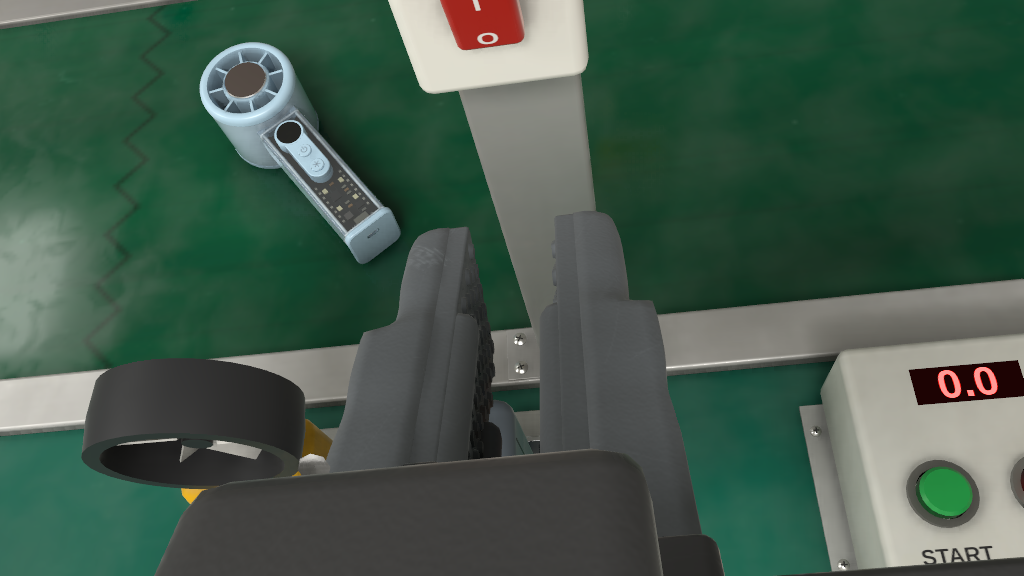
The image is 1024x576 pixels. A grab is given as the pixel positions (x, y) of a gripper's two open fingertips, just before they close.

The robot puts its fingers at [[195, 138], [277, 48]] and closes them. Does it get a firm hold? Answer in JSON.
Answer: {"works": false, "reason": "slips"}

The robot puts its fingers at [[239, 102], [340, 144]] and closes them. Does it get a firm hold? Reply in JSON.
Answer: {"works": false, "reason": "finger_hits_object"}

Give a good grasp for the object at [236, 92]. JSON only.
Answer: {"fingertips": [[273, 184], [336, 130]]}

